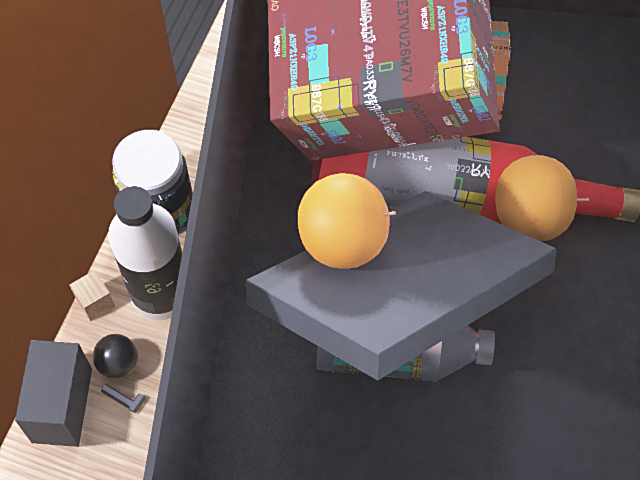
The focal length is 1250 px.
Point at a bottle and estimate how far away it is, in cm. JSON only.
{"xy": [146, 252], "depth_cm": 102.9}
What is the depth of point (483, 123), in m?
1.03
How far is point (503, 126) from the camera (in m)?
1.23
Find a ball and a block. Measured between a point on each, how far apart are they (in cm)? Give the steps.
Ball: pixel (115, 356), depth: about 109.0 cm
Block: pixel (92, 295), depth: about 112.3 cm
Gap in the image plane: about 5.8 cm
Depth gap = 112.3 - 109.0 = 3.3 cm
Distance = sqrt(gap in the image plane^2 + depth gap^2) = sqrt(5.8^2 + 3.3^2) = 6.7 cm
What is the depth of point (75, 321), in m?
1.15
